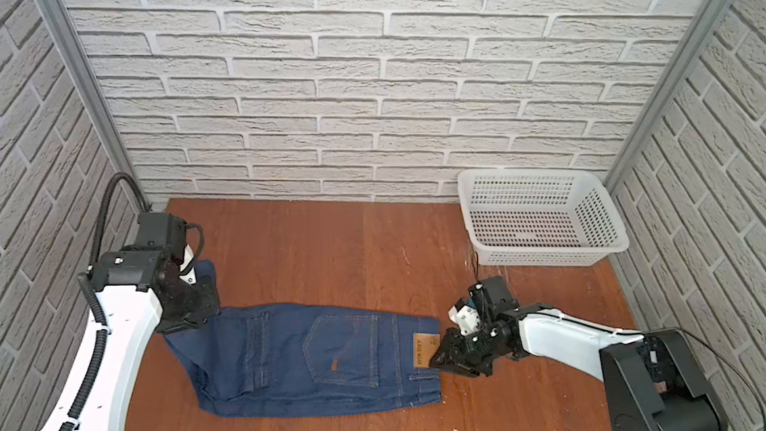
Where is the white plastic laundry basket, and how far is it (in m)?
(516, 217), 1.230 m
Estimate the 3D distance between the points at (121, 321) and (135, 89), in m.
0.715
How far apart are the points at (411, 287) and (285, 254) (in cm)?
31.2
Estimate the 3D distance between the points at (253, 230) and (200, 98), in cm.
33.5
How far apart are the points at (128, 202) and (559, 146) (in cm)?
108.3
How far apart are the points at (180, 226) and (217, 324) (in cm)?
38.0
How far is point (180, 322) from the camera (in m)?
0.703
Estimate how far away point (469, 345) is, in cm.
84.2
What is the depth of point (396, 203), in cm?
127.1
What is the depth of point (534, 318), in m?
0.689
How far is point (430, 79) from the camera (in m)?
1.016
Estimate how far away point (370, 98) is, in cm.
104.8
